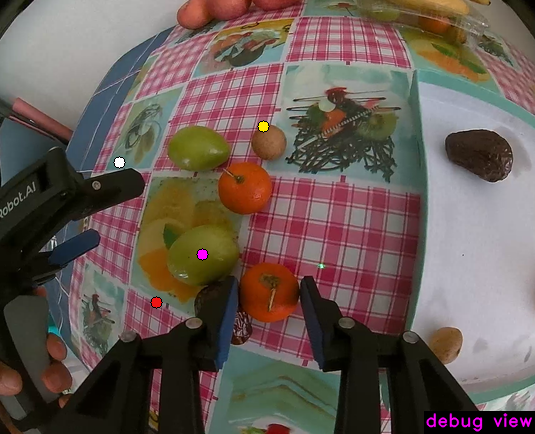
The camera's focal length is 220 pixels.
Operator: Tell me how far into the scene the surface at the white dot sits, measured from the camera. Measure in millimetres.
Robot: 238
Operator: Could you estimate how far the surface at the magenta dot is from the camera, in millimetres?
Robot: 129
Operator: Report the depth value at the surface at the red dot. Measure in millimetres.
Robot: 172
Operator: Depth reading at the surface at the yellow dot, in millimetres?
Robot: 150
